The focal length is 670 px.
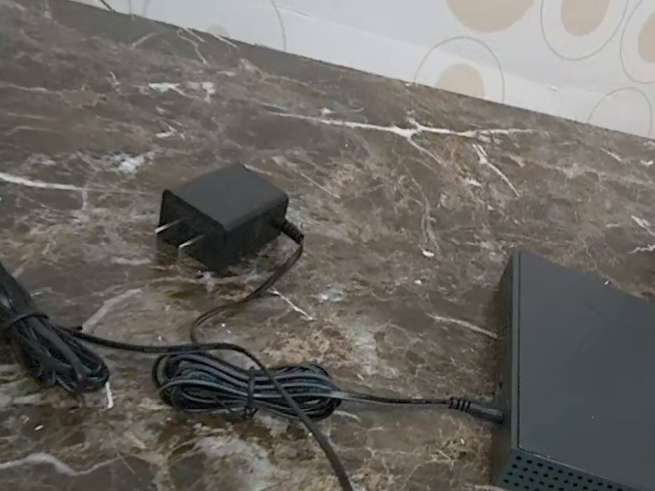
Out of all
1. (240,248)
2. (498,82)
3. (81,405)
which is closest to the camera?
(81,405)

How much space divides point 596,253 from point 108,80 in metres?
0.329

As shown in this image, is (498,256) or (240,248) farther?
(498,256)

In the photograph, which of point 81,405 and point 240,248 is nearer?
point 81,405

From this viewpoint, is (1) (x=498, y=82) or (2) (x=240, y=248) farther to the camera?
(1) (x=498, y=82)

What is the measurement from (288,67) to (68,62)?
0.152 meters

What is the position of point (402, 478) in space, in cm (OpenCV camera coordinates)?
(3.0, 9.1, 27.6)

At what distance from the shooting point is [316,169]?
457mm

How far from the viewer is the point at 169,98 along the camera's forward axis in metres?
0.477

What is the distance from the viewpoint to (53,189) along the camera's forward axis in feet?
1.232

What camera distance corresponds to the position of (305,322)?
1.120 feet

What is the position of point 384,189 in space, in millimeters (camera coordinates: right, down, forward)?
(40, -34, 463)

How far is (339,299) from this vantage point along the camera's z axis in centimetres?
36.1

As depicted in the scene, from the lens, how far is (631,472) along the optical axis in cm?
26.8

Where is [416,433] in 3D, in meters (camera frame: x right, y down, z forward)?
(0.039, 0.079, 0.298)

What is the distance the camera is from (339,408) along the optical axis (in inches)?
11.87

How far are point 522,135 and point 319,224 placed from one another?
286 mm

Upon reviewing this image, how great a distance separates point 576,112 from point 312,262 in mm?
490

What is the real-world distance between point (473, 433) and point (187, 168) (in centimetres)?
21.4

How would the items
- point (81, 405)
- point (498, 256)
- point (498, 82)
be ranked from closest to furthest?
point (81, 405) < point (498, 256) < point (498, 82)

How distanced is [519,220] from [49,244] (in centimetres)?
28.8

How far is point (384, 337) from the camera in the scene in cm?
34.5

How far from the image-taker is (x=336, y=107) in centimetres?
53.8
